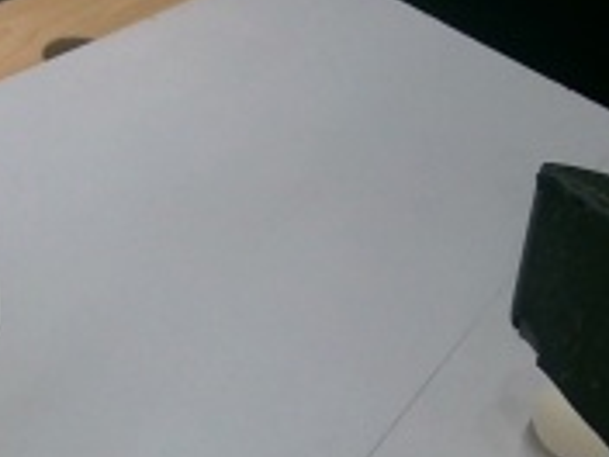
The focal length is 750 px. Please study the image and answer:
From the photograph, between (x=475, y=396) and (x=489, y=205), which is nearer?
(x=475, y=396)

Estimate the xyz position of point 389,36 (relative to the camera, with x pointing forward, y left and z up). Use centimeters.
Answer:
(60.5, -6.3, 14.8)

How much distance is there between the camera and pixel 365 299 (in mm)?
387

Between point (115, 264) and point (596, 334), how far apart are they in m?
0.289

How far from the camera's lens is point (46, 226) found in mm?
366

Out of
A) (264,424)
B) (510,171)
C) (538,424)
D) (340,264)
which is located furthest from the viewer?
(510,171)

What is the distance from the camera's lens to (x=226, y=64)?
1.697 feet

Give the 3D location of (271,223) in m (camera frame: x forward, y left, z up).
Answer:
(0.411, 0.019, 0.002)

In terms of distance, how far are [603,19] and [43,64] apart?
0.936 meters

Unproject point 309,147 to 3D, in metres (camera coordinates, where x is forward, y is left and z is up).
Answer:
(0.471, -0.002, 0.049)

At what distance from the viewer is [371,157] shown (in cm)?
48.0

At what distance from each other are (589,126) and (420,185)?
0.588 ft

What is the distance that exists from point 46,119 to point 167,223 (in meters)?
0.106

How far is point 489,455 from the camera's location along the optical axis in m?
0.338

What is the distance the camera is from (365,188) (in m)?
0.455

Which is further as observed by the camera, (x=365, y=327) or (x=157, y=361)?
(x=365, y=327)

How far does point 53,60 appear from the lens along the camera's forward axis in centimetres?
47.2

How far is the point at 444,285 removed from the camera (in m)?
0.411

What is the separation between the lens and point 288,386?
334 millimetres

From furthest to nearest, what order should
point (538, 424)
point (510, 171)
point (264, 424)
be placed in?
point (510, 171)
point (538, 424)
point (264, 424)

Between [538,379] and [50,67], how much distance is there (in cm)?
33.7

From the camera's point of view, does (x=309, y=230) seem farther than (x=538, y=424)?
Yes

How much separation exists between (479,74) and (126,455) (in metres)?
0.421
